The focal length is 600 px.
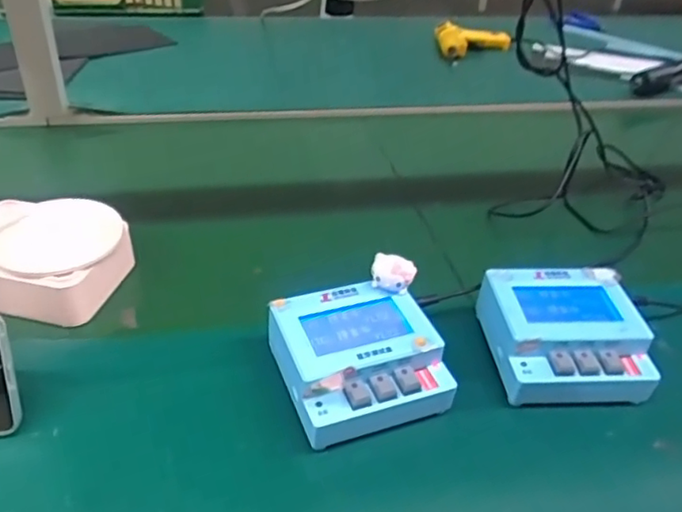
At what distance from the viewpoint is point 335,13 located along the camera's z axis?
4.650ft

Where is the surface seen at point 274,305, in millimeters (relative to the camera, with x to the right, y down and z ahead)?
(-46, 34, 415)

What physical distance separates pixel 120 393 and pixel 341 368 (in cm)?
15.2

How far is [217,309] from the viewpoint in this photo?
50.1 centimetres

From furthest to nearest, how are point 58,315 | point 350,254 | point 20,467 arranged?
1. point 350,254
2. point 58,315
3. point 20,467

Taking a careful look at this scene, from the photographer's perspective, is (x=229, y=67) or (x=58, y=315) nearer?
(x=58, y=315)

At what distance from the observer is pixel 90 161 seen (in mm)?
767

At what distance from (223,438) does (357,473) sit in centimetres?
8.8

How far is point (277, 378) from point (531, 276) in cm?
21.0

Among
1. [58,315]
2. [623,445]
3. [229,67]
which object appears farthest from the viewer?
[229,67]

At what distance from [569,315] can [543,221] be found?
23.7 cm

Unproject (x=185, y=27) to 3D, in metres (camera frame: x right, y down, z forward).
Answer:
(-0.284, -0.417, 1.090)

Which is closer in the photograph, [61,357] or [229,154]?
[61,357]

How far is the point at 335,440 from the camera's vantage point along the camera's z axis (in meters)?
0.377

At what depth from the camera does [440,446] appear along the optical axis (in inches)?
15.27

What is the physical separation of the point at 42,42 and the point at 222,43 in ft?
1.231

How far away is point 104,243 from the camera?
1.572 feet

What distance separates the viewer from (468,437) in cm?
39.1

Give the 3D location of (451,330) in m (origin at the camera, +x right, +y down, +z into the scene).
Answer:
(0.089, 0.061, 0.487)

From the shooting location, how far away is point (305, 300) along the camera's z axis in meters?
0.422

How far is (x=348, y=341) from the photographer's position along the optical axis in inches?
15.73

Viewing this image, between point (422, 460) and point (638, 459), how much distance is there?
14.6cm

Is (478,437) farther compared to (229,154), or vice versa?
(229,154)
